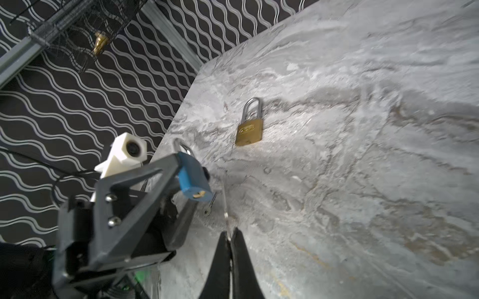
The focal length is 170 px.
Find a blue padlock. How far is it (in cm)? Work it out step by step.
Location: (193, 182)
Endpoints: (181, 152), (200, 201)
Apparent size = √((200 - 181)² + (201 - 152)²) = 53 px
True size ≈ 4.4 cm
Distance = focal length · true size / apparent size = 170 · 4.4 / 53 = 14.1 cm
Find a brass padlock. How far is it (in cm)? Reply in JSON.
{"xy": [248, 134], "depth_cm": 32.8}
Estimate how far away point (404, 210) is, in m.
0.16
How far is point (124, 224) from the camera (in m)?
0.12
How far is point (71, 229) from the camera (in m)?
0.12
